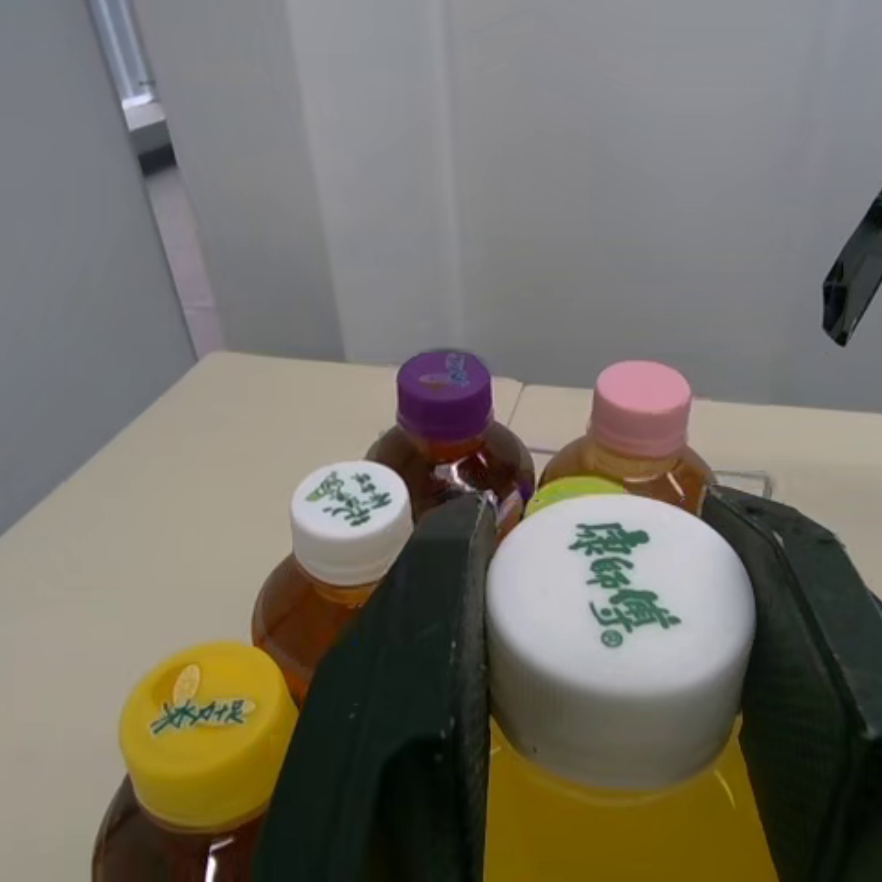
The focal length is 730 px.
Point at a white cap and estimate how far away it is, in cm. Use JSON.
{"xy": [618, 601], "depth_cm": 7.8}
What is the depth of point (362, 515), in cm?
17.3
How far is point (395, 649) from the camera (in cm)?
6.3
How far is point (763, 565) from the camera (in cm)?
7.8
